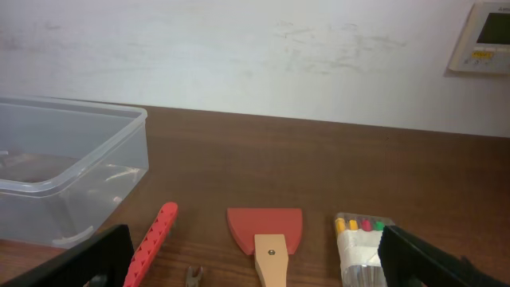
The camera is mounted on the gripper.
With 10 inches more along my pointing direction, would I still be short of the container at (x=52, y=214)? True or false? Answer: false
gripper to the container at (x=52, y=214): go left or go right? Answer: left
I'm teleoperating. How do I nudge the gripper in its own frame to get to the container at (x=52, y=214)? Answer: 7.7 inches to the left / 3.7 inches down / 4.8 inches forward
